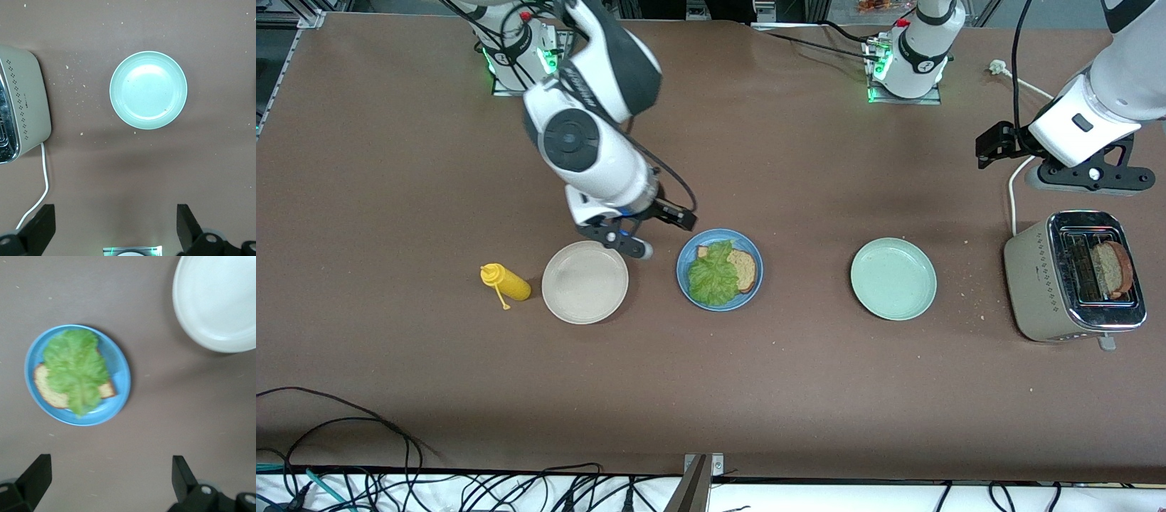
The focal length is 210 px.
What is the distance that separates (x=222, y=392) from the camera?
387mm

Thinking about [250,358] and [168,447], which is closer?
[250,358]

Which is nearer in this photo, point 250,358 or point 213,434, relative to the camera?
point 250,358

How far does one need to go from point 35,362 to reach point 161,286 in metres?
0.26

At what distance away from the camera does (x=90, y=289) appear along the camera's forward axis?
1.148 ft

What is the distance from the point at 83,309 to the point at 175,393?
0.23 meters

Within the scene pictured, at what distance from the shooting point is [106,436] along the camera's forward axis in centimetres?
44.5

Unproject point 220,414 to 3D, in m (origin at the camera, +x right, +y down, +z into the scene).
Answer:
(0.180, 0.059, 0.402)

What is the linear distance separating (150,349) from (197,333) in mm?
85

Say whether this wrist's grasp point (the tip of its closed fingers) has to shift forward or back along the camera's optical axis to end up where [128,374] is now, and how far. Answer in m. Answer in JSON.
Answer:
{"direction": "forward", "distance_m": 0.205}

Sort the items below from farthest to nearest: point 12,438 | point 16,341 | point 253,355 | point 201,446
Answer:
point 12,438 > point 201,446 > point 16,341 > point 253,355

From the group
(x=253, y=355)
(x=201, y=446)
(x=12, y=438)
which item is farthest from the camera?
(x=12, y=438)

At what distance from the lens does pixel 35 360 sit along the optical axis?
384mm

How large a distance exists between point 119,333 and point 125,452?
0.840ft

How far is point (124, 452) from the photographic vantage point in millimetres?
455

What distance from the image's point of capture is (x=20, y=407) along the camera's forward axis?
0.44 meters

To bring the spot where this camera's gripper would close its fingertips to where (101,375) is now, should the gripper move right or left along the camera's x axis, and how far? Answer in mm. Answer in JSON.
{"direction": "left", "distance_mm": 36}

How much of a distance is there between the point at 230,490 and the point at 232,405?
0.705ft

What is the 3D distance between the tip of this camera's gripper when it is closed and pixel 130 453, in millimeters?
306

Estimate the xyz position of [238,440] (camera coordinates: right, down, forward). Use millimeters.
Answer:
(225, 116, 417)

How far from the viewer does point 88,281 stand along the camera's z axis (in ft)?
1.14

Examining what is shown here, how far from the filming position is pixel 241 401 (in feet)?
1.27

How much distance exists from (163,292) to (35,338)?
246mm

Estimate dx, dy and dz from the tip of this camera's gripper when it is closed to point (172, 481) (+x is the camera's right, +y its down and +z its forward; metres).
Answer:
(0.043, 0.010, -0.015)

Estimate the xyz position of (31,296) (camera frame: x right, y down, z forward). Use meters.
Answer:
(-0.171, -0.155, 0.363)

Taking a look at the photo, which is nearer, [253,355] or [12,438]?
[253,355]

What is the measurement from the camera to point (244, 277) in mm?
315
